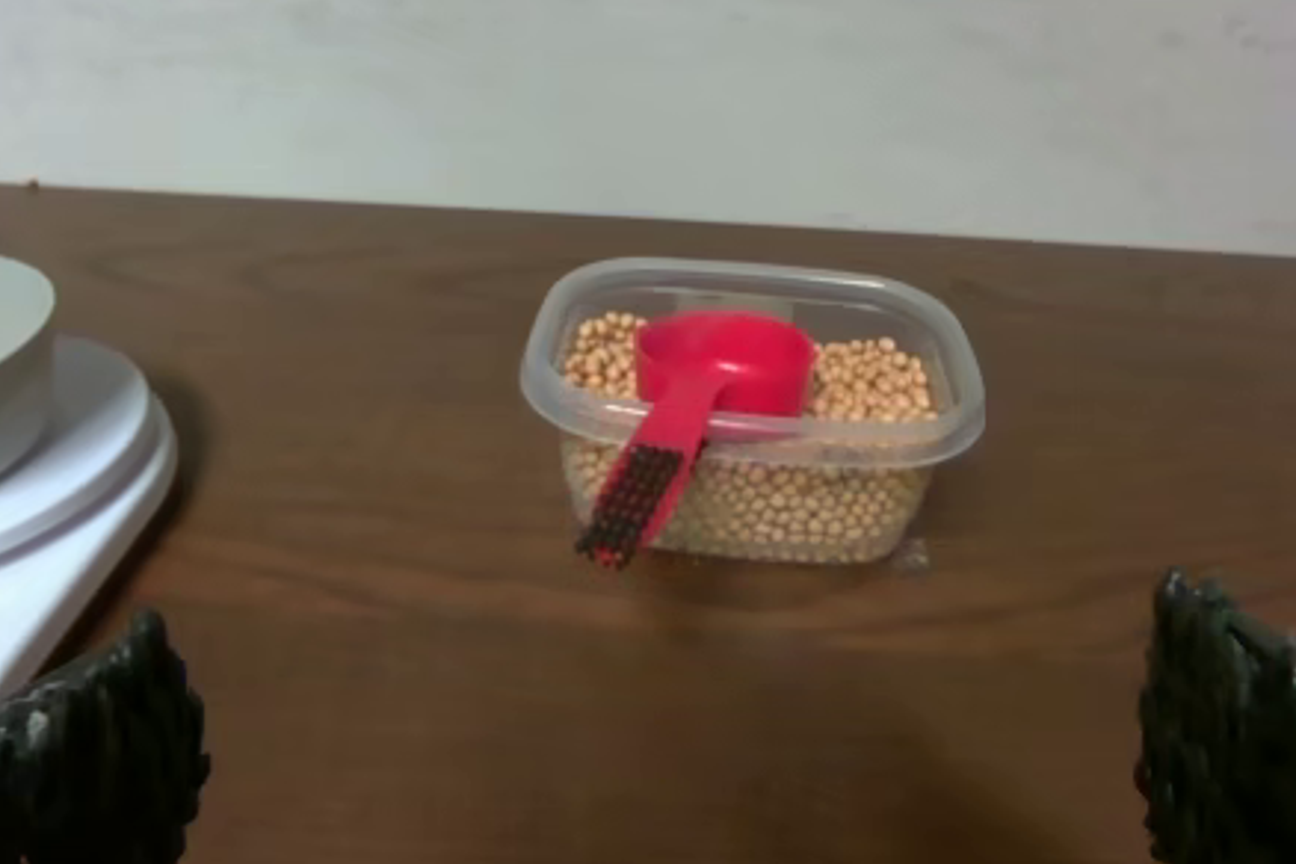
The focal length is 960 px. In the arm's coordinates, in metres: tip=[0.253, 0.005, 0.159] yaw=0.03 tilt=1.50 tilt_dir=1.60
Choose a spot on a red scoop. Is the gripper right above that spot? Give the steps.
Red scoop: pixel (723, 362)
Spot straight below the gripper: below the image
Gap right in the image ~ 0.029 m
Gap up in the image ~ 0.234 m
Image right, in the arm's axes = (cos(yaw), sin(yaw)) = (cos(0.03), sin(0.03)) = (1.000, 0.030)
Image up, in the arm's axes = (-sin(yaw), cos(yaw)) = (-0.030, 1.000)
Move = gap right * image right + gap up * image up = 0.029 * (1.000, 0.030) + 0.234 * (-0.030, 1.000) = (0.022, 0.235) m
New position = tip + move = (0.253, 0.005) + (0.022, 0.235) = (0.275, 0.240) m
Distance to move = sqrt(0.022**2 + 0.235**2) = 0.236 m
Lined up (within 0.02 m)? 0.236 >= 0.02, so no
